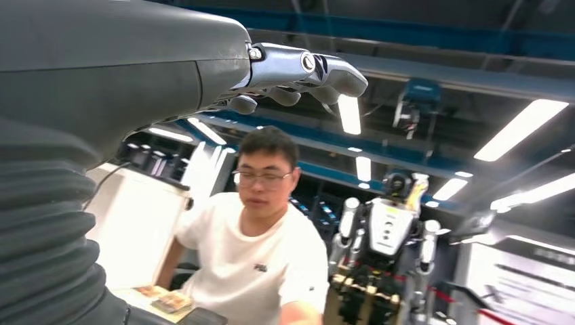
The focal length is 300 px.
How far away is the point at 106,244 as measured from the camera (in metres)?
0.585
